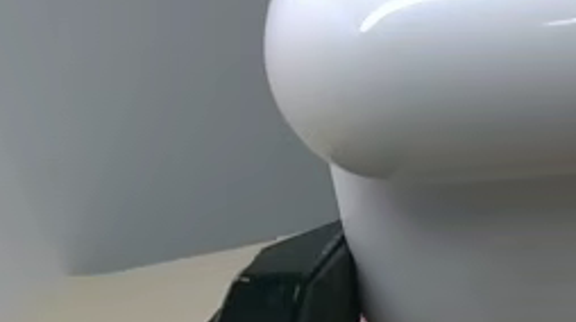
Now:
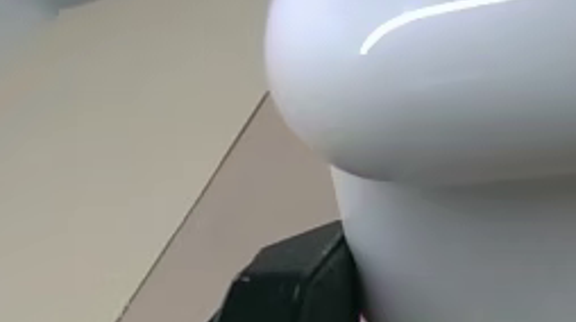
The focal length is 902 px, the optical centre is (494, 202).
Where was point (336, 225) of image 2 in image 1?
on the gripper
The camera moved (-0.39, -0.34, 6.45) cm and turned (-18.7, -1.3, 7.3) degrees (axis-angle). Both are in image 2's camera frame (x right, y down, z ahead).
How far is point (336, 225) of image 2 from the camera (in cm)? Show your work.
Match in image 1: it moves with the camera, so can't triangulate
Depth by eye ≈ 9.6 cm
